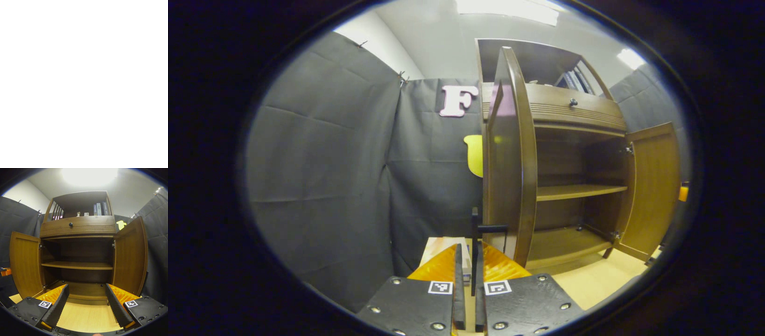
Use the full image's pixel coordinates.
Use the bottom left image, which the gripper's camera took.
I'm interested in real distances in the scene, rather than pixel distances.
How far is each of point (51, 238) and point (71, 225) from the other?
0.185 metres

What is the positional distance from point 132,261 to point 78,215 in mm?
753

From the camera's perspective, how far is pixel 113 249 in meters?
0.448

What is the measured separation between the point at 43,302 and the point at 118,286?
1.217 feet

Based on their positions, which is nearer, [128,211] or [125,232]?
[125,232]

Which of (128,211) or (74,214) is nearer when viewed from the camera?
(74,214)

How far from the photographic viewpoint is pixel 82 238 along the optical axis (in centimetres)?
51.7

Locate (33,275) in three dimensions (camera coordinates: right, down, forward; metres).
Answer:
(-0.383, 0.192, 0.446)

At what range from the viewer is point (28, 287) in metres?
0.373

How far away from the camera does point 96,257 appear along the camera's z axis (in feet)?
2.737

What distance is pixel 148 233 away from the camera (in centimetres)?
72.1

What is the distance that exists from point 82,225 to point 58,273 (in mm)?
699

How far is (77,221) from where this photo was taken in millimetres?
472

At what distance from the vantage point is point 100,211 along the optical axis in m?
0.599

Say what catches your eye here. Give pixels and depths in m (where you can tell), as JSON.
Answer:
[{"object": "pale wooden floor", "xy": [86, 319]}, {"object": "cabinet", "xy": [78, 228], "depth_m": 0.462}]

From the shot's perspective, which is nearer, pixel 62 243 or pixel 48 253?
pixel 48 253

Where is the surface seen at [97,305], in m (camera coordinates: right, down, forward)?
(0.108, 0.508, 0.474)
